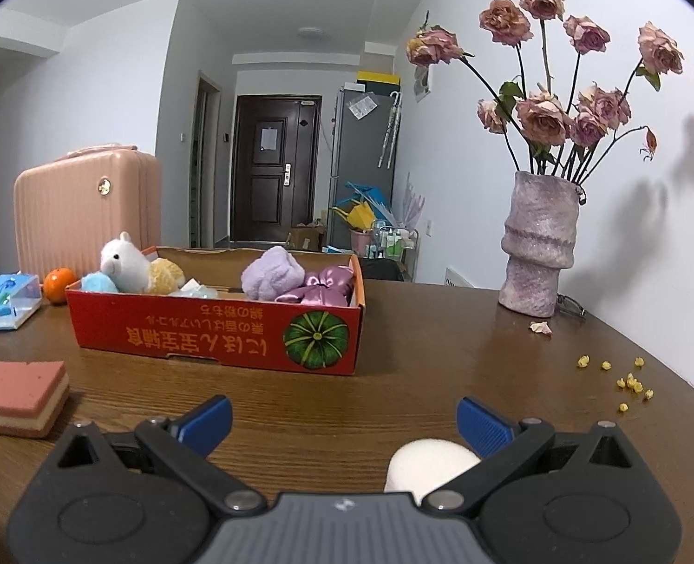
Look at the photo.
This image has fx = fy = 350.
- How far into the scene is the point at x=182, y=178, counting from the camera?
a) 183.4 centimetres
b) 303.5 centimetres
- b) 303.5 centimetres
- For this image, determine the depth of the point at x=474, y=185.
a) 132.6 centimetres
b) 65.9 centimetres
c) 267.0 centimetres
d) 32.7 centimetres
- a) 132.6 centimetres
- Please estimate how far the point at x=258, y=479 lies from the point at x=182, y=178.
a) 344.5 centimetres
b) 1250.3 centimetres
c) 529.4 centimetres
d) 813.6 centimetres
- a) 344.5 centimetres
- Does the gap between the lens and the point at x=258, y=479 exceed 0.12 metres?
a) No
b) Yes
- b) Yes
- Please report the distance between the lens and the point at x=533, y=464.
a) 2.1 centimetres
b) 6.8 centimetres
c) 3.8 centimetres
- b) 6.8 centimetres
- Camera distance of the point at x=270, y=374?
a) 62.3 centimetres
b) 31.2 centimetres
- b) 31.2 centimetres
